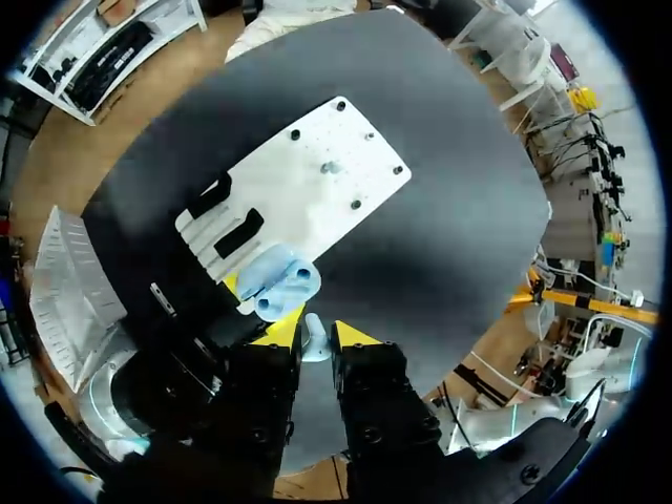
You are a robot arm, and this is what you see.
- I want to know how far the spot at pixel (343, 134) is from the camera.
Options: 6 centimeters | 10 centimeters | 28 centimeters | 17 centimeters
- 28 centimeters
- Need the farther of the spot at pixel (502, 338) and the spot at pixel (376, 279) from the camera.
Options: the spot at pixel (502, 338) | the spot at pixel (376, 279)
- the spot at pixel (502, 338)
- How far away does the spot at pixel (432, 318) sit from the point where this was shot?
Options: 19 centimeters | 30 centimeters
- 30 centimeters
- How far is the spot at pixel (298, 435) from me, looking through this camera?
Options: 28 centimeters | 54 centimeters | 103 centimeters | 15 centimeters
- 28 centimeters
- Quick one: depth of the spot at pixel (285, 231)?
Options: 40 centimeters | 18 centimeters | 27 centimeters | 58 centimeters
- 27 centimeters
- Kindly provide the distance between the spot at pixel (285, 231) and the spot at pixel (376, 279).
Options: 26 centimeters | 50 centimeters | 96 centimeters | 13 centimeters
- 13 centimeters
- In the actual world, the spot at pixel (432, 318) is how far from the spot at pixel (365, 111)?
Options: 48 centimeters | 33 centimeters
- 33 centimeters
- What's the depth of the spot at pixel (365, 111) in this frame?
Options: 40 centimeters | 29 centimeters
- 29 centimeters
